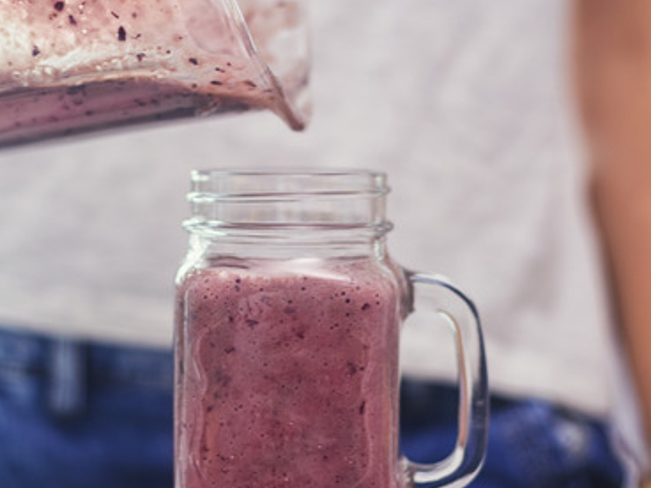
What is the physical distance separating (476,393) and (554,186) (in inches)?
15.5

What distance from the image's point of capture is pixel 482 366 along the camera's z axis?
647mm

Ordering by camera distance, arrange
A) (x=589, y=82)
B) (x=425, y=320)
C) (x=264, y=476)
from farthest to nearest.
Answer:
1. (x=589, y=82)
2. (x=425, y=320)
3. (x=264, y=476)

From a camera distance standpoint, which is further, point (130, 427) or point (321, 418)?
point (130, 427)

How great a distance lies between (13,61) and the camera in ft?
1.77

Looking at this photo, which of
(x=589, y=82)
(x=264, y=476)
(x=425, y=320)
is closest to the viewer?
(x=264, y=476)

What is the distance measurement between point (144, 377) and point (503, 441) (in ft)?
0.84

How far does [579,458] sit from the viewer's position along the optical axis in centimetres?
91

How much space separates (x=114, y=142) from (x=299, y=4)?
280 mm

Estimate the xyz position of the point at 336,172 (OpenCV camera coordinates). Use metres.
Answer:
(0.01, -0.03, 0.59)

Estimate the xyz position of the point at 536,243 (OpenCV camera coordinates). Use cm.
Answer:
(16, 0, 98)

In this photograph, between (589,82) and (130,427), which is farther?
(589,82)

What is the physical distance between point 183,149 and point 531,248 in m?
0.28

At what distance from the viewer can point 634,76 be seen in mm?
1022

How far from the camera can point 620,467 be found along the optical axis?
953 millimetres

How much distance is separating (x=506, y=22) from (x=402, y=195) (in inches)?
6.4

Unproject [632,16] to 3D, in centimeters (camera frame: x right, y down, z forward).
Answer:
(25, -18, 102)

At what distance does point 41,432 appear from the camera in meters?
0.91

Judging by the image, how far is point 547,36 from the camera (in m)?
1.01

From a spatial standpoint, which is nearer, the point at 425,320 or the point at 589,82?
the point at 425,320

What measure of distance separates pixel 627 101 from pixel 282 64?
0.47 meters

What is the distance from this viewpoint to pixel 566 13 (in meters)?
1.08

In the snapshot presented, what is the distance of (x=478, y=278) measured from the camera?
95cm
